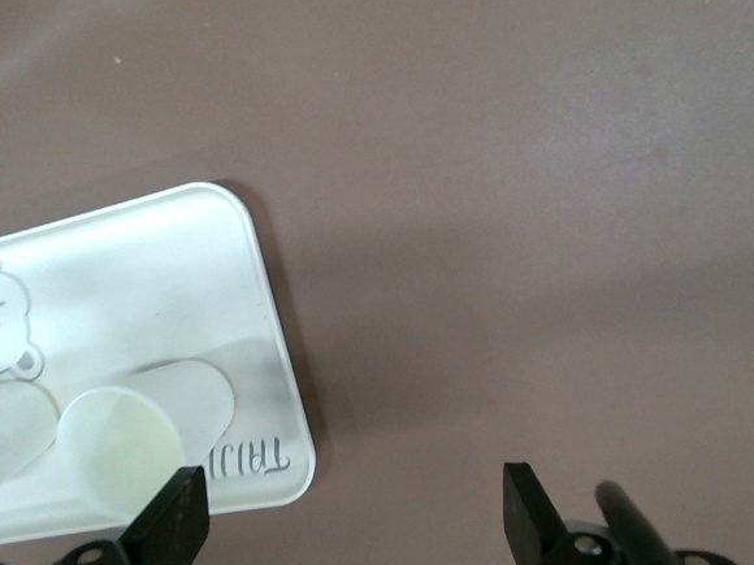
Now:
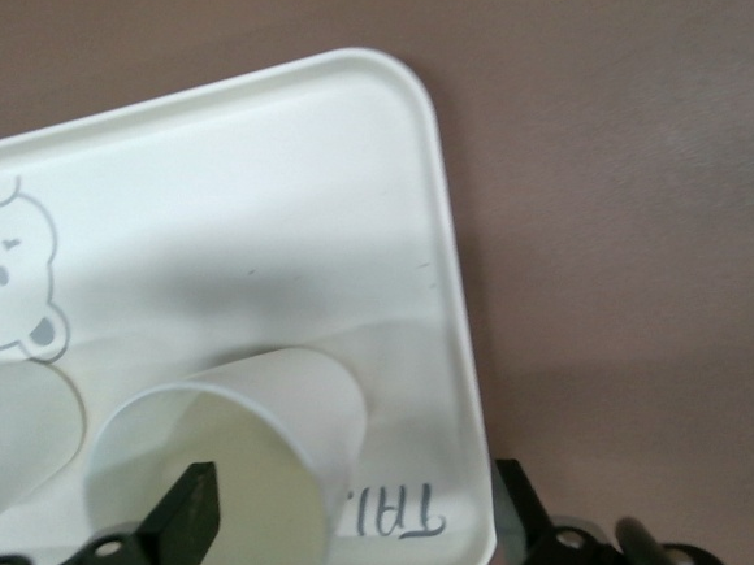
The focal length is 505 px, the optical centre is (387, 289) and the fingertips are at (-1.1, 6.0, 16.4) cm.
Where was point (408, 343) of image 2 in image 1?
[255, 351]
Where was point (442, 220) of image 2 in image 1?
[263, 278]
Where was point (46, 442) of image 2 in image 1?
[34, 432]
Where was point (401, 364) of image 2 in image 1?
[251, 364]
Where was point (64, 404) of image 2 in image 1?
[44, 407]
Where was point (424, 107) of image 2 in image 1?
[242, 213]
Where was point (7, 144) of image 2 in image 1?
out of view
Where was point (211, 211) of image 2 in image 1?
[126, 278]
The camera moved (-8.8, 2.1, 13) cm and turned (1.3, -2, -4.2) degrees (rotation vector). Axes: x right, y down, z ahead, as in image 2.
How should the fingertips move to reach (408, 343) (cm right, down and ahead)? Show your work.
In image 1: (255, 351)
Lens distortion: small
Without the rotation = (255, 351) rotated by (-1.3, 2, 4.2) degrees = (269, 353)
Parallax in x = 269 - 408 = -139 px
Pixels from centre = 269 - 387 = -118 px
Depth = (focal length × move right - pixels from centre × move ahead) / parallax = (505 × (-8.8) - (-118) × 13) / (-139) = (-4444 - (-1534)) / (-139) = -2910 / (-139) = 20.9 cm
Right of the camera = (x - centre x) × depth / focal length = (408 - 387) × 20.9 / 505 = 0.9 cm
Down from the camera = (y - centre y) × depth / focal length = (343 - 289) × 20.9 / 505 = 2.2 cm
From the fingertips = (right, down, depth) - fingertips = (0.9, 2.2, 20.9) - (-1.1, 6.0, 16.4) = (2.0, -3.8, 4.5) cm
If I closed now, would that point be between the fingertips? no
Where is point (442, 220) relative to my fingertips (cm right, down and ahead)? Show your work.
In image 1: (263, 278)
Lens distortion: small
Without the rotation = (263, 278) rotated by (-1.3, 2, 4.2) degrees = (282, 281)
Parallax in x = 282 - 442 = -160 px
Pixels from centre = 282 - 387 = -105 px
Depth = (focal length × move right - pixels from centre × move ahead) / parallax = (505 × (-8.8) - (-105) × 13) / (-160) = (-4444 - (-1365)) / (-160) = -3079 / (-160) = 19.2 cm
Right of the camera = (x - centre x) × depth / focal length = (442 - 387) × 19.2 / 505 = 2.1 cm
Down from the camera = (y - centre y) × depth / focal length = (220 - 289) × 19.2 / 505 = -2.6 cm
From the fingertips = (right, down, depth) - fingertips = (2.1, -2.6, 19.2) - (-1.1, 6.0, 16.4) = (3.2, -8.6, 2.8) cm
If I closed now, would that point be between the fingertips? no
